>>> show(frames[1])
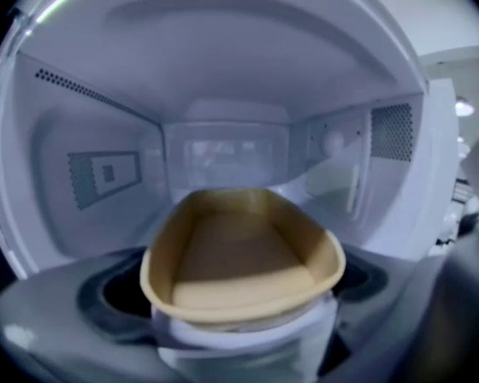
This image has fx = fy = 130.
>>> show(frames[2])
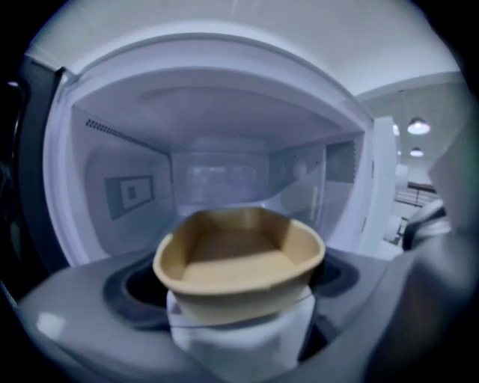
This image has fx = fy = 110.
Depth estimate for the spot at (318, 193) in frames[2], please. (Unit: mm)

~163 mm

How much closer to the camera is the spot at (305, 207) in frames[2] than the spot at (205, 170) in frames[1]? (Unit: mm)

77 mm

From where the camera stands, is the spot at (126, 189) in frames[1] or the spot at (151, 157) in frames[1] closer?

the spot at (126, 189) in frames[1]

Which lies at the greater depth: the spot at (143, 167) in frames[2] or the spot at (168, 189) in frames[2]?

the spot at (168, 189) in frames[2]

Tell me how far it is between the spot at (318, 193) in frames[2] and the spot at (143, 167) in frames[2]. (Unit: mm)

~303 mm

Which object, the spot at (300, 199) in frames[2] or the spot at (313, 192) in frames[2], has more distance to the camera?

the spot at (300, 199) in frames[2]

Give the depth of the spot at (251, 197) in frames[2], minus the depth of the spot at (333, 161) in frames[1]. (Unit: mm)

183 mm

